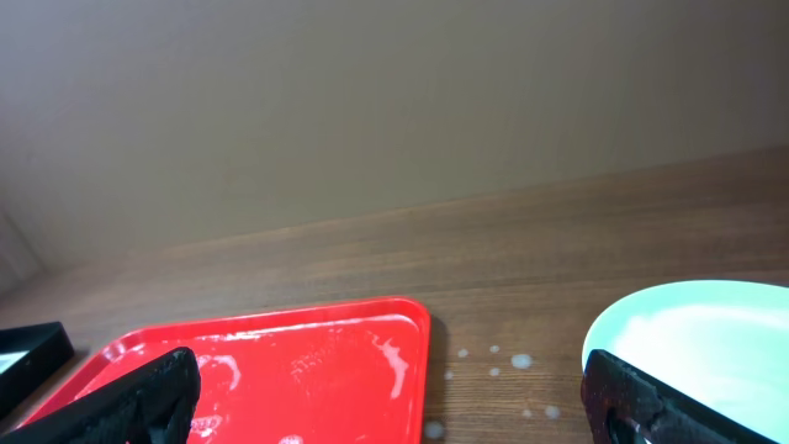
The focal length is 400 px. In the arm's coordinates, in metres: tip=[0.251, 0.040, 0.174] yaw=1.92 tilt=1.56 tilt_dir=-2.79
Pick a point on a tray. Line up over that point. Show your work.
Tray: pixel (313, 370)
Where the gripper would land: below the picture
Error right in the picture ≈ -0.124 m
Error up in the picture ≈ 0.200 m
Picture right, in the arm's axes = (cos(yaw), sin(yaw)) = (cos(1.92), sin(1.92)) = (-0.342, 0.940)
Picture up, in the arm's axes = (-sin(yaw), cos(yaw)) = (-0.940, -0.342)
Move = error right * picture right + error up * picture up = -0.124 * (-0.342, 0.940) + 0.200 * (-0.940, -0.342) = (-0.146, -0.185) m
New position = tip + move = (0.251, 0.040) + (-0.146, -0.185) = (0.105, -0.145) m
Distance to move = sqrt((-0.146)^2 + (-0.185)^2) = 0.236 m
Lined up to begin with (within 0.02 m)? 0.236 >= 0.02, so no
